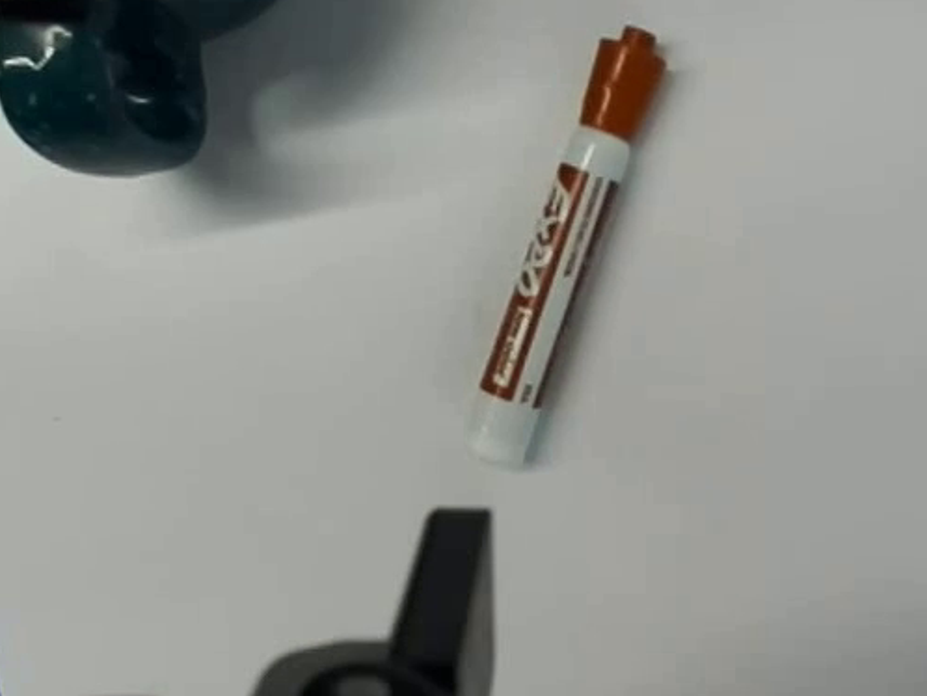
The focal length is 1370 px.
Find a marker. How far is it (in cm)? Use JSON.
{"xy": [507, 406], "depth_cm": 37.5}
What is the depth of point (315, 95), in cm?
37.6
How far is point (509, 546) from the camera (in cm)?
38.7
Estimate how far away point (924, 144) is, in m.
0.37
